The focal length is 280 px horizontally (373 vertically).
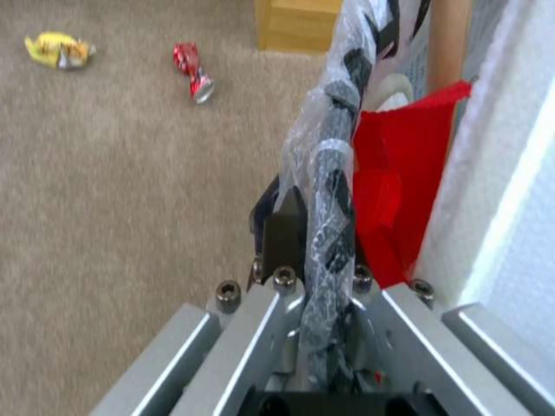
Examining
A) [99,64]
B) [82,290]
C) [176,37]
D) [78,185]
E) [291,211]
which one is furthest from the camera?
[176,37]

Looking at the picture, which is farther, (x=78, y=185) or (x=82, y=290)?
(x=78, y=185)

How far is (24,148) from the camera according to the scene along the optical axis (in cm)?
48.6

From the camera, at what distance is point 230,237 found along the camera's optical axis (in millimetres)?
499

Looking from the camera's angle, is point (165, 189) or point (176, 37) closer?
point (165, 189)

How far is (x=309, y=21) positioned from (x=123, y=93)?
1.338 ft

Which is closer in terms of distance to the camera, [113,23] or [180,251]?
[180,251]

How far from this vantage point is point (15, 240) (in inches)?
17.09

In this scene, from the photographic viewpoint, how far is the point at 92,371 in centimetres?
39.6

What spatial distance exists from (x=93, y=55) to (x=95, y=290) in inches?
14.92

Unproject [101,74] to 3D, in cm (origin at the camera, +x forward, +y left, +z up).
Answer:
(56.6, 35.5, 20.6)

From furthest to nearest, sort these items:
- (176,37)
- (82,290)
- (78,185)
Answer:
(176,37) → (78,185) → (82,290)

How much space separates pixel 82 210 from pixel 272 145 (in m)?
0.35

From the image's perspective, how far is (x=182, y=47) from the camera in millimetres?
587

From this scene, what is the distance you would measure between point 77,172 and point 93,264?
0.445 feet

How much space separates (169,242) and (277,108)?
31.1cm

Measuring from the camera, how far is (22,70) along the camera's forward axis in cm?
53.8

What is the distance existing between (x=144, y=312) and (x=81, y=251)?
12.8 cm

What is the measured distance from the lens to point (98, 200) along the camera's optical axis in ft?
1.57

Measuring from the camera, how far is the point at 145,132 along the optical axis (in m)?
0.54

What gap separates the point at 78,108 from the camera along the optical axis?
0.53m

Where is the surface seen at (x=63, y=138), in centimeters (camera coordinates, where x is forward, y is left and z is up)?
(50.6, 38.5, 9.6)

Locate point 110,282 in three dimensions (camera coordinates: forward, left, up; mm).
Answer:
(439, 261, -86)
